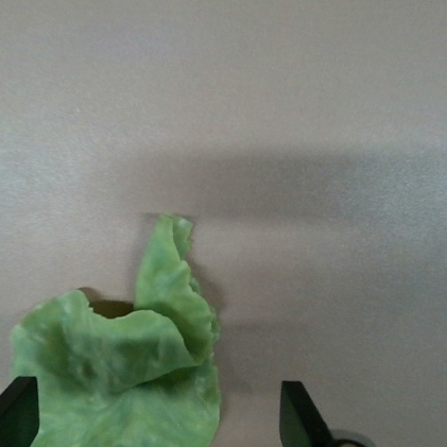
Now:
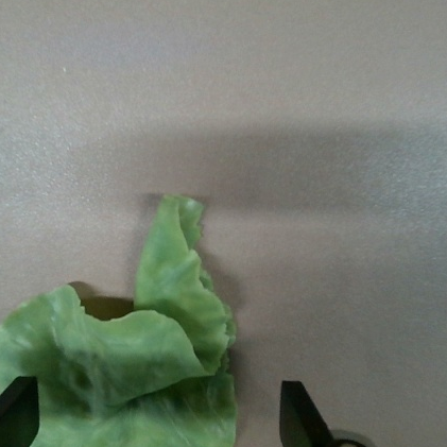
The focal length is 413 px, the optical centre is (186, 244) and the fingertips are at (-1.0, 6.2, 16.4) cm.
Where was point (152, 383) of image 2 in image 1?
[149, 373]
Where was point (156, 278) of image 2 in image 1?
[153, 284]
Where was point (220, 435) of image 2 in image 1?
[206, 418]
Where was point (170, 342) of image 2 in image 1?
[165, 337]
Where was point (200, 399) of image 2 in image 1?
[189, 387]
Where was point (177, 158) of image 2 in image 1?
[171, 183]
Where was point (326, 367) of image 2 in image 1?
[296, 361]
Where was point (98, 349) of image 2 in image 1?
[103, 344]
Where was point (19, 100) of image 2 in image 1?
[39, 134]
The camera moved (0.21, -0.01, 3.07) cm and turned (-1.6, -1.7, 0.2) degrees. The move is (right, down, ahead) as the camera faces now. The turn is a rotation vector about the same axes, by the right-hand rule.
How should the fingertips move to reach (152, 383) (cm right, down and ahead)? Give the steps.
Same point in image 1: (149, 373)
Lens distortion: small
Without the rotation = (149, 373) rotated by (1.6, 1.7, -0.2) degrees = (162, 360)
Disparity in y = 360 - 383 = -23 px
Pixels from centre = 360 - 244 = 116 px
Depth = (focal length × move down - pixels from centre × move ahead) / disparity = (413 × (-0.01) - 116 × 3.07) / (-23) = (-4.13 - 356.12) / (-23) = -360.25 / (-23) = 15.7 cm
Right of the camera = (x - centre x) × depth / focal length = (152 - 186) × 15.7 / 413 = -1.3 cm
Down from the camera = (y - centre y) × depth / focal length = (383 - 244) × 15.7 / 413 = 5.3 cm
From the fingertips = (right, down, depth) - fingertips = (-1.3, 5.3, 15.7) - (-1.0, 6.2, 16.4) = (-0.3, -0.9, -0.7) cm
Would the fingertips close on that exact spot? yes
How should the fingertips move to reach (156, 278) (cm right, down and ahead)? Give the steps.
Same point in image 1: (153, 284)
Lens distortion: small
Without the rotation = (153, 284) rotated by (1.6, 1.7, -0.2) degrees = (165, 272)
Disparity in x = 165 - 156 = 9 px, too small to triangulate
Estimated depth ≈ 15.2 cm
Right of the camera = (x - centre x) × depth / focal length = (156 - 186) × 15.2 / 413 = -1.1 cm
Down from the camera = (y - centre y) × depth / focal length = (278 - 244) × 15.2 / 413 = 1.3 cm
From the fingertips = (right, down, depth) - fingertips = (-1.1, 1.3, 15.2) - (-1.0, 6.2, 16.4) = (-0.1, -4.9, -1.2) cm
Would the fingertips close on that exact spot? no
